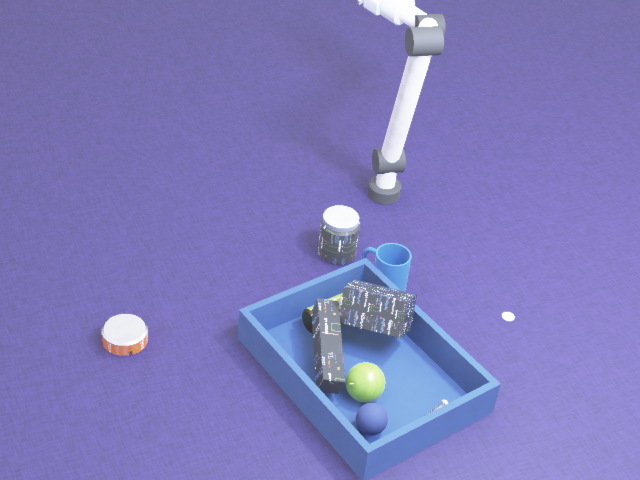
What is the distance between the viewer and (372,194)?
8.035 feet

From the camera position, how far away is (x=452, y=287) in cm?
225.5

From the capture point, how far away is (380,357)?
2.08m

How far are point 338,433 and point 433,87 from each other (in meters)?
1.27

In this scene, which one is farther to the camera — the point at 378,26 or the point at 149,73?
the point at 378,26

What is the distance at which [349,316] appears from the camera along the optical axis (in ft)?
6.70

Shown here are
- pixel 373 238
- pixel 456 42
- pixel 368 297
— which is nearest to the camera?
pixel 368 297

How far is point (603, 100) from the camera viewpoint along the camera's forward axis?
2886 millimetres

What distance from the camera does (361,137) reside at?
8.719 feet

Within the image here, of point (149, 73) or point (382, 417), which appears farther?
point (149, 73)

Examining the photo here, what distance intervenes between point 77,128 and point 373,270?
0.87 meters

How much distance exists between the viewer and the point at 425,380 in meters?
2.04

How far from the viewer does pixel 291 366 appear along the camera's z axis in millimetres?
1941

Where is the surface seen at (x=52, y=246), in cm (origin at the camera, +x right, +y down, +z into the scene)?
(-55.2, 1.3, 225.3)

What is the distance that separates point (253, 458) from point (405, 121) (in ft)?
2.63

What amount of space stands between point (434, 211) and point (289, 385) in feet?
2.17

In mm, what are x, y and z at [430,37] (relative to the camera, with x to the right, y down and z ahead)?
(213, -390, 2099)

